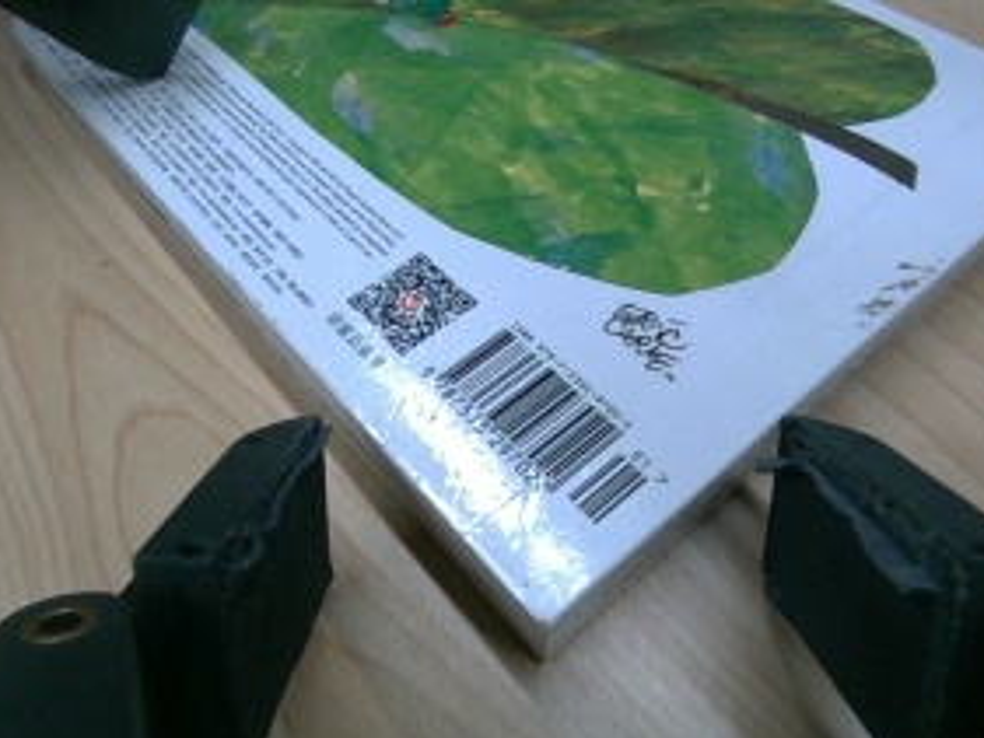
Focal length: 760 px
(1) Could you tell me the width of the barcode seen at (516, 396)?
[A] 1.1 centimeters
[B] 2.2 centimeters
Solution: A
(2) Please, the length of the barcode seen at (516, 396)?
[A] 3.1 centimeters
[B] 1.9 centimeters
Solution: B
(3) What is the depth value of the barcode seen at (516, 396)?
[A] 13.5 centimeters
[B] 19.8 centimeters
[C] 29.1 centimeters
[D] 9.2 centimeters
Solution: D
